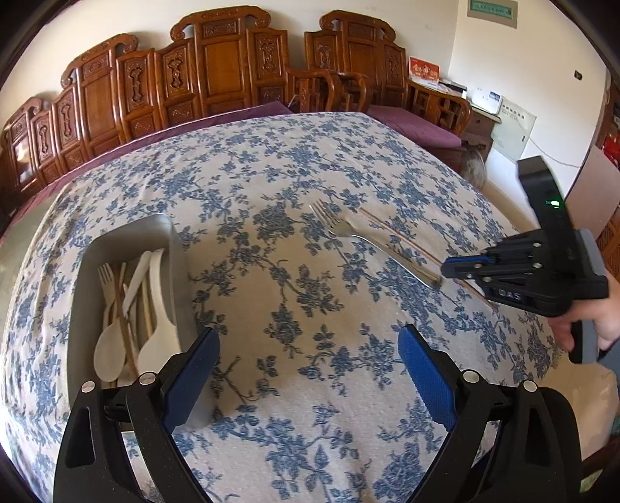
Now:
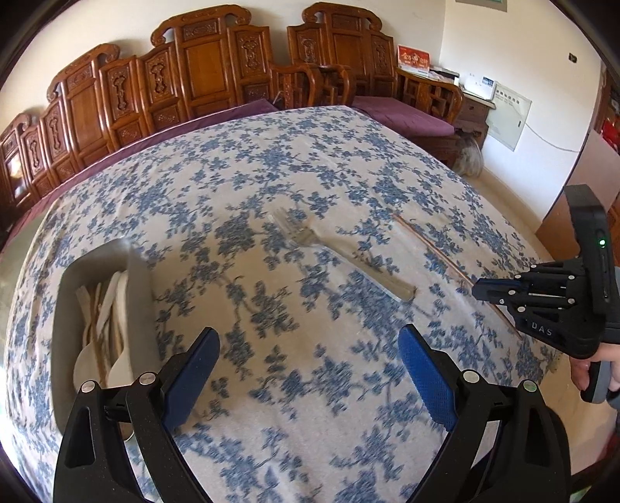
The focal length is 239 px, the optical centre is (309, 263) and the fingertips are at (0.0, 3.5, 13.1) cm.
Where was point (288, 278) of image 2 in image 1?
[330, 263]
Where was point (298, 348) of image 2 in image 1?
[344, 327]
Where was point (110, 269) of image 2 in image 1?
[140, 247]
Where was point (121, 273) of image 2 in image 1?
[153, 252]
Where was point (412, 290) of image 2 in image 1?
[438, 279]
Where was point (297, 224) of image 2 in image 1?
[333, 217]
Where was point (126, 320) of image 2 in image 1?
[162, 297]
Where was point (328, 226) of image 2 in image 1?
[361, 220]
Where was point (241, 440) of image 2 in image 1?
[290, 419]
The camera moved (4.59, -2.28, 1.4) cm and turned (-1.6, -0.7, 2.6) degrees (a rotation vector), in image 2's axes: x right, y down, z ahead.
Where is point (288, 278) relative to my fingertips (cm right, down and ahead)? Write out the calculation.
Match in image 1: (330, 263)
Lens distortion: small
Corrected for the turn = (330, 263) rotated by (1.6, 0.7, -2.6) degrees = (333, 255)
Shift in x = 333 - 288 = 45 px
Pixels from centre = 333 - 309 = 24 px
Depth = (focal length · move right - pixels from centre · move ahead) / shift = (239 · 4.59 - 24 · 1.4) / 45 = (1097.01 - 33.6) / 45 = 1063.41 / 45 = 23.6 cm
Right of the camera = (x - centre x) · depth / focal length = (288 - 309) · 23.6 / 239 = -2.1 cm
Down from the camera = (y - centre y) · depth / focal length = (278 - 263) · 23.6 / 239 = 1.5 cm
From the fingertips = (right, down, depth) - fingertips = (-2.1, 1.5, 23.6) - (0.0, 3.5, 13.1) = (-2.1, -2.0, 10.5) cm
Between the fingers? no
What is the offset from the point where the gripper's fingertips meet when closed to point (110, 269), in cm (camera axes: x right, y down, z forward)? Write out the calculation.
Match in image 1: (140, 247)
Lens distortion: too large to triangulate
Depth ≈ 21.7 cm
Right of the camera ≈ -24.4 cm
Down from the camera ≈ 0.7 cm
From the fingertips = (right, down, depth) - fingertips = (-24.4, 0.7, 21.7) - (0.0, 3.5, 13.1) = (-24.4, -2.8, 8.6) cm
Between the fingers? no
